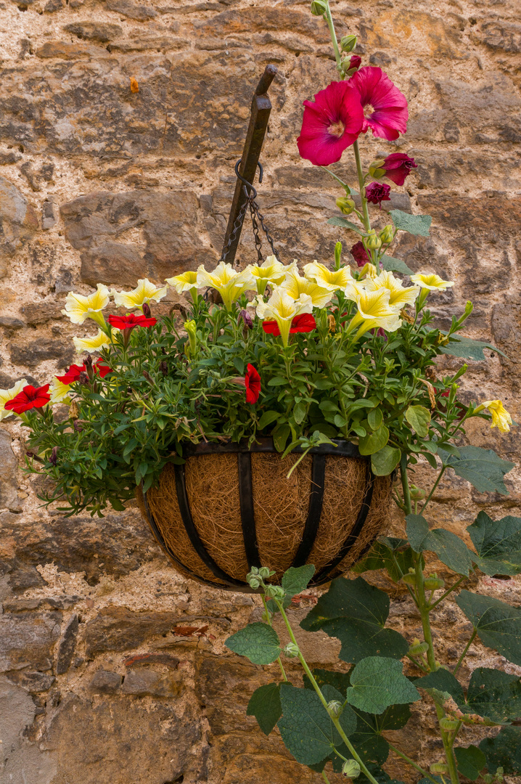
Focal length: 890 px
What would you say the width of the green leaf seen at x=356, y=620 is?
0.12 m, roughly.
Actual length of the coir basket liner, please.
Probably 0.34 m.
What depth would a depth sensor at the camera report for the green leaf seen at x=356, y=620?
1.38 m or so.
